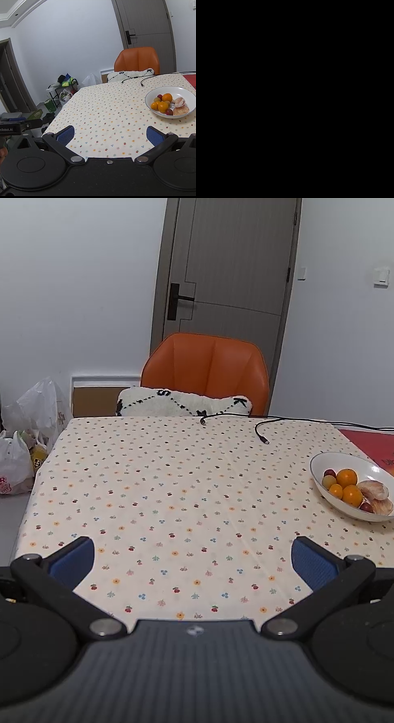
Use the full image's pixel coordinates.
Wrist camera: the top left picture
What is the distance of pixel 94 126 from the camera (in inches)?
16.01

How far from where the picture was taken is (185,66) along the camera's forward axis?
3.923 ft

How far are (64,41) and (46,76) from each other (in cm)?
87.8

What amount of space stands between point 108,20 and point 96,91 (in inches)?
58.20

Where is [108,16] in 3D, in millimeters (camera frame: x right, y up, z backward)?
(131, 1327, -1478)

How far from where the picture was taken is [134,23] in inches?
56.41

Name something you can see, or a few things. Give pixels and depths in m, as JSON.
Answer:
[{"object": "red grape-like fruit", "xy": [169, 111], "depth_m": 0.309}, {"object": "flowered tablecloth", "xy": [106, 117], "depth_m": 0.434}, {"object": "white bowl", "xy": [181, 90], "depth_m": 0.372}]

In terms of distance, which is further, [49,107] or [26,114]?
[26,114]

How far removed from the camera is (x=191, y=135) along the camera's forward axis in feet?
0.211

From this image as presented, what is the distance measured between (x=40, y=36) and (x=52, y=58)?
58.1 cm

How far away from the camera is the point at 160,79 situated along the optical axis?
0.594 meters

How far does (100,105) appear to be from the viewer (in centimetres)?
53.3

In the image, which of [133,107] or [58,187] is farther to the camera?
[133,107]

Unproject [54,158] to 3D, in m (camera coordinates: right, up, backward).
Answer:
(-0.026, -0.034, -0.055)

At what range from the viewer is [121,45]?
168.1cm

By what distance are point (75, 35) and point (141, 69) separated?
138.3 cm

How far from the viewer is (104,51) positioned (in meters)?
1.804

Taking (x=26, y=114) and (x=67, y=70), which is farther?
(x=26, y=114)
